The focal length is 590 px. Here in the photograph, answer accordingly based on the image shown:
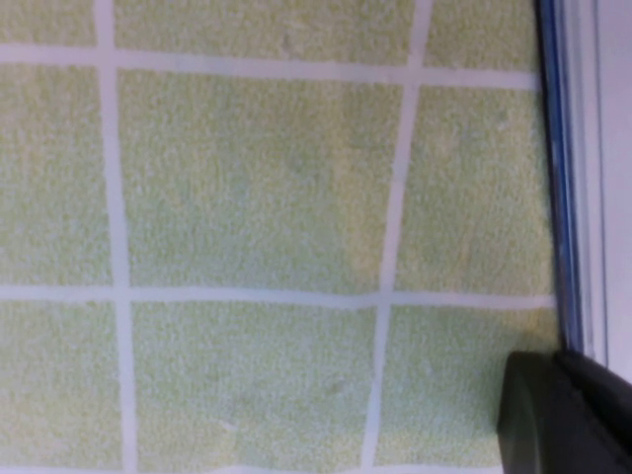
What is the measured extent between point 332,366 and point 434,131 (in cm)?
5.1

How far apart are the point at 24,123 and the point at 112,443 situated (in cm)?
6.6

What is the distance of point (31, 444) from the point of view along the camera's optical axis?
121 millimetres

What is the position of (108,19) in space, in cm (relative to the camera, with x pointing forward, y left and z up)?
(9.7, 3.4, 3.6)

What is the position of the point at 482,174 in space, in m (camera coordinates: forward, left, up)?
(0.110, -0.031, 0.012)

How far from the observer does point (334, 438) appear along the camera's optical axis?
12.6 cm

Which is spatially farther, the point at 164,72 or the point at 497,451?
the point at 497,451

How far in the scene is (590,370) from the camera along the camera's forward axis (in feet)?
0.30

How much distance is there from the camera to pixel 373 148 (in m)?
0.11

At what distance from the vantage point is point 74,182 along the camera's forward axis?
0.345 ft

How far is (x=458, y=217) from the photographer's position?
0.368 ft

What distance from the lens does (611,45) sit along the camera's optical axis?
0.10m

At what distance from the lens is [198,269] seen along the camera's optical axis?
4.40 inches

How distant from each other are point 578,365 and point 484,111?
0.151ft

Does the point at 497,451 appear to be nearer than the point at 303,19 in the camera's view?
No

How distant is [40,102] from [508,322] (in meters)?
0.10

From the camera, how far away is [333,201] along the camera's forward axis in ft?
0.36

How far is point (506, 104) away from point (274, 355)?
0.213ft

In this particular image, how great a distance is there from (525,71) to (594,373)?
52mm

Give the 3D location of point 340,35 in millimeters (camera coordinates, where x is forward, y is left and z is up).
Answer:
(101, -4, 35)
